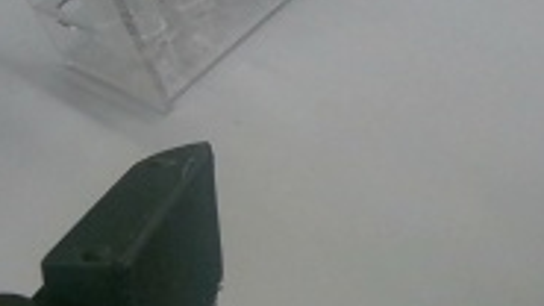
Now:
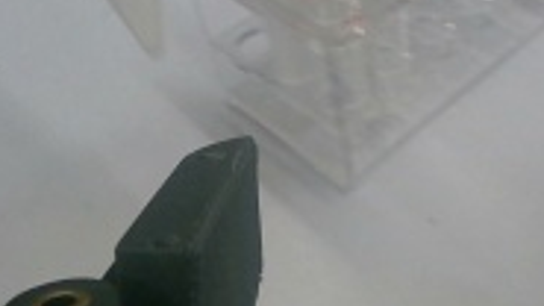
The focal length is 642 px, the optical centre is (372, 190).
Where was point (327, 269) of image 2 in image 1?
hidden
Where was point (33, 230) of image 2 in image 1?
out of view
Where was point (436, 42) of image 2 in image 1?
out of view
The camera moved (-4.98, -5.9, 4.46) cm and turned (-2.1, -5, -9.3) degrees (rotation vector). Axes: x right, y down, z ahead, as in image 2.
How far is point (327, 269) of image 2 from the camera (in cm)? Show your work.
Match in image 1: hidden, so can't triangulate
Depth by eye ≈ 22.9 cm
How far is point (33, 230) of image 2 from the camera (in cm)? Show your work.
Match in image 1: out of view, so can't triangulate
Depth by eye ≈ 25.0 cm
